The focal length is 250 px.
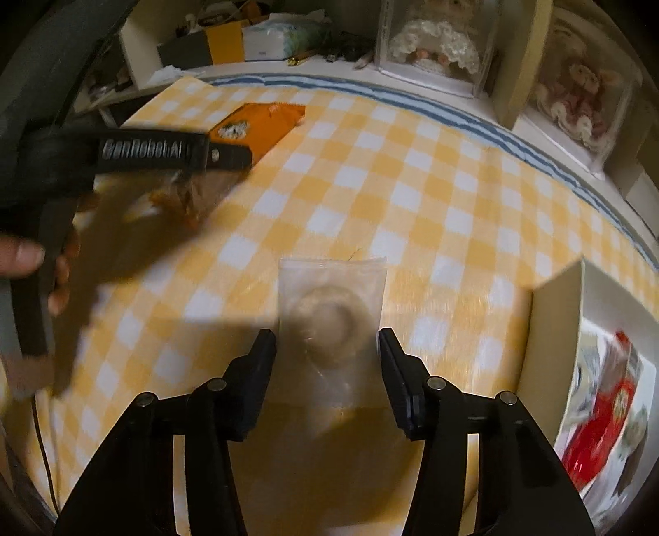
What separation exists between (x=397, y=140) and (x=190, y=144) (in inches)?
5.96

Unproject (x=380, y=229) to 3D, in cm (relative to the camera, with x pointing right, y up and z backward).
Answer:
(3.2, 2.4, -14.3)

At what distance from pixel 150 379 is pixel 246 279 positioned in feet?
0.270

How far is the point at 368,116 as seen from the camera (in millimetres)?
183

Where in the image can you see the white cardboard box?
(553,325)

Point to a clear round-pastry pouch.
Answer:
[332,313]

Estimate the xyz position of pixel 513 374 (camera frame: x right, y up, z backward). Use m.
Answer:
(0.107, -0.059, -0.105)

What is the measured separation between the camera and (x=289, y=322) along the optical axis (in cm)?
12.3

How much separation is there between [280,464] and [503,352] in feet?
0.428

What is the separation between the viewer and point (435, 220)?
14.4 centimetres

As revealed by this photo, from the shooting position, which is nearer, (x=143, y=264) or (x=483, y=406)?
(x=483, y=406)

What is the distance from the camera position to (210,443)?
4.7 cm

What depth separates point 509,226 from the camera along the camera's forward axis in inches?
5.46

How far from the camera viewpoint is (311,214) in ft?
0.485

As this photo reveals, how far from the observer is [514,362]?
0.351 feet

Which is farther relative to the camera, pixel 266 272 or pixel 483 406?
pixel 266 272

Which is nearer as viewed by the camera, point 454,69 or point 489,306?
point 489,306

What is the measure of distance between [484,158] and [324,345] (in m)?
0.186

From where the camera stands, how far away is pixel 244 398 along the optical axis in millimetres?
67
